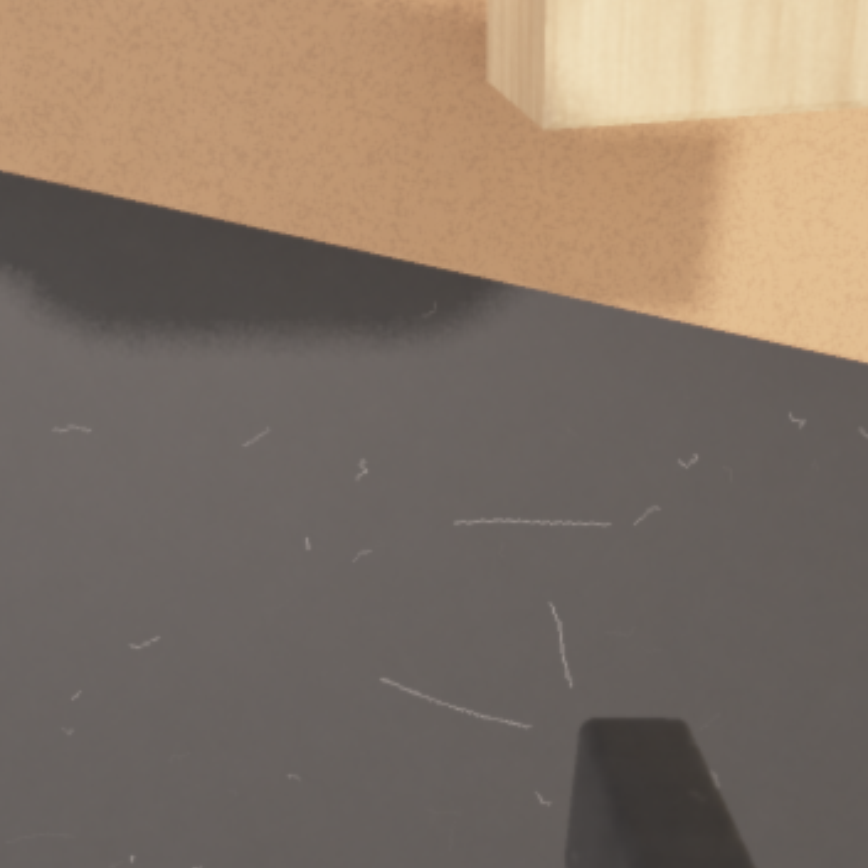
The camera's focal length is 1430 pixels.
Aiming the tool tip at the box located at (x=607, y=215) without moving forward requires 0.065 metres to the right and 0.018 metres up.
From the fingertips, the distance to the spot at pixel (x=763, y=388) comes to 0.202 metres.
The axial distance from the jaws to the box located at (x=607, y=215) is 0.144 metres.
